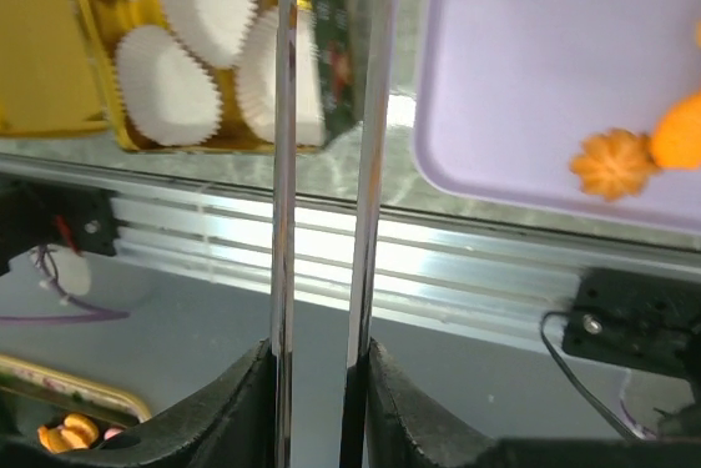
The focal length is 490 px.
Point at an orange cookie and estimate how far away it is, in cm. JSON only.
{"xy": [616, 166], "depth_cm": 27.7}
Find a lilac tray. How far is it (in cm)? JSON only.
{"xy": [524, 75], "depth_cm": 28.2}
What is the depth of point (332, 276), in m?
0.409
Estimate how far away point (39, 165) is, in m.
0.480
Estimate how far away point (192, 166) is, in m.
0.408
